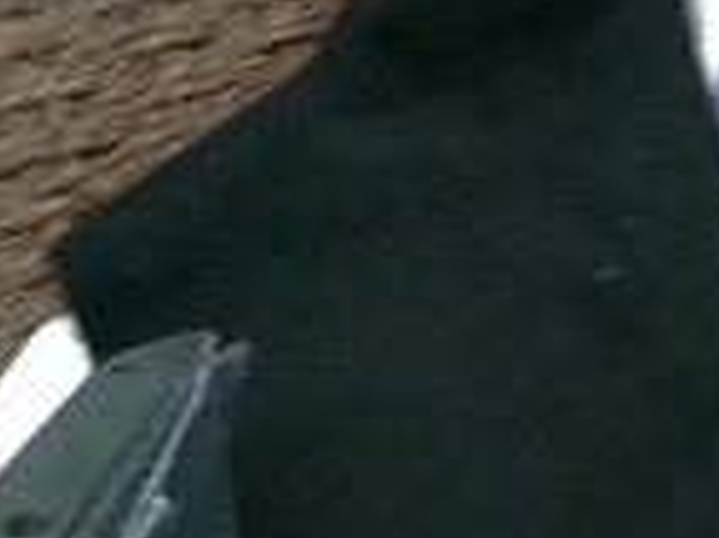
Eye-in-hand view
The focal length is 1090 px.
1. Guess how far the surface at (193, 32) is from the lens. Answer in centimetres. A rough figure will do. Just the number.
22
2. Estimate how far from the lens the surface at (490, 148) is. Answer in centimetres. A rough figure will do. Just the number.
15
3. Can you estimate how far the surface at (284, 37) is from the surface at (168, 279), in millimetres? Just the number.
76
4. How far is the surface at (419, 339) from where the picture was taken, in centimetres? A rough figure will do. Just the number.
15
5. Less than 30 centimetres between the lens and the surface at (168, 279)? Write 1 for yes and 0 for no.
1
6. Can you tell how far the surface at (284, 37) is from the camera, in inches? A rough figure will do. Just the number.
9
